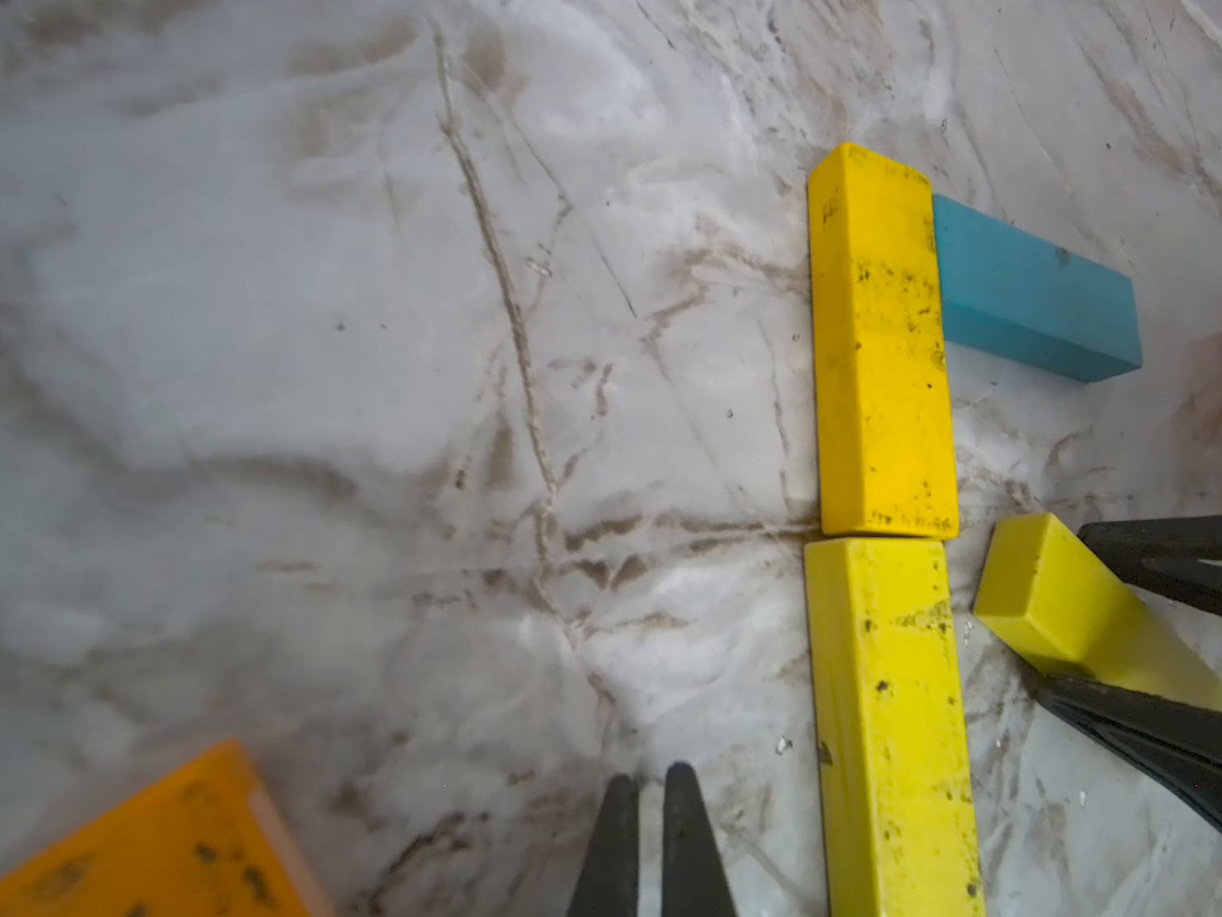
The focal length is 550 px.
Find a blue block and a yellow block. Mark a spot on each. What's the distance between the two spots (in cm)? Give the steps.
Blue block: pixel (1042, 307), depth ~ 15.4 cm
Yellow block: pixel (880, 365), depth ~ 12.5 cm
Difference across the image ~ 6.3 cm
Depth difference = 15.4 - 12.5 = 2.9 cm
Straight-line distance = sqrt(difference across the image**2 + depth difference**2) = sqrt(6.3**2 + 2.9**2) = 6.9 cm
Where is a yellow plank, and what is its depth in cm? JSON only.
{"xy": [1058, 607], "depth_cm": 13.6}
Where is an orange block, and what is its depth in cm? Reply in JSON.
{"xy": [180, 876], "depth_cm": 6.7}
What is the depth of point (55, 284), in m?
0.08
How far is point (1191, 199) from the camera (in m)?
0.23
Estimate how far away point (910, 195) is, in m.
0.14
